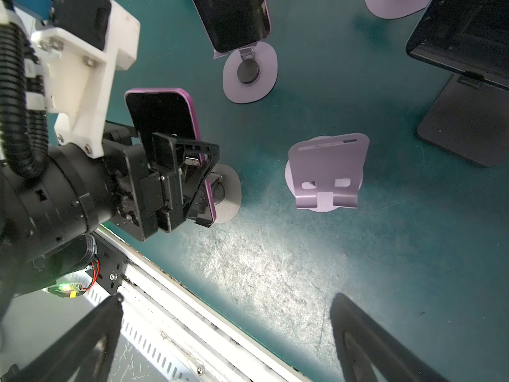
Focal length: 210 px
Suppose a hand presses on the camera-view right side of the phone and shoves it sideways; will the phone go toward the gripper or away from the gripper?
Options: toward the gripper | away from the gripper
away from the gripper
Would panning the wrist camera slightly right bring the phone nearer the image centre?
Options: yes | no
no
